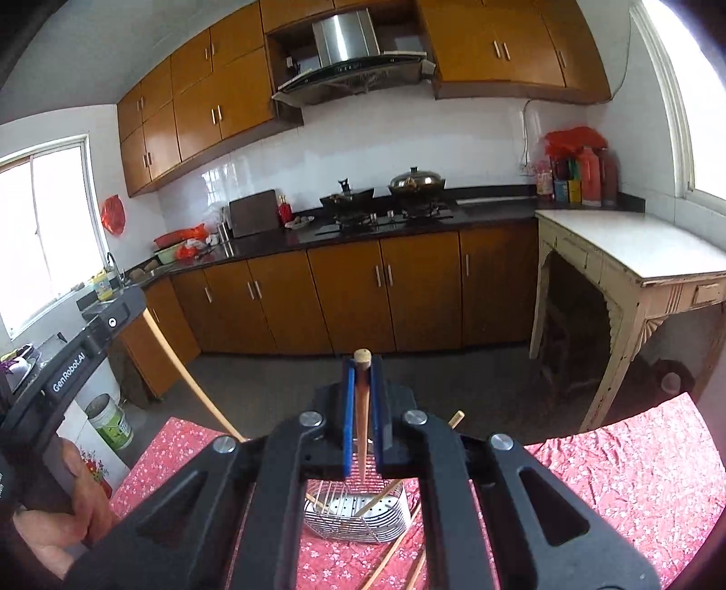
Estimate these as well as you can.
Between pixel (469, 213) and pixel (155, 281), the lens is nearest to pixel (469, 213).
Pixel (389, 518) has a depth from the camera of 0.8 ft.
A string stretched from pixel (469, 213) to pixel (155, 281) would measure 6.6 ft.
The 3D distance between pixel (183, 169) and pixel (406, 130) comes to 5.4 ft.
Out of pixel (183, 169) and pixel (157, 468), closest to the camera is pixel (157, 468).
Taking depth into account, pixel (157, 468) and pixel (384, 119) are 6.4 ft apart.
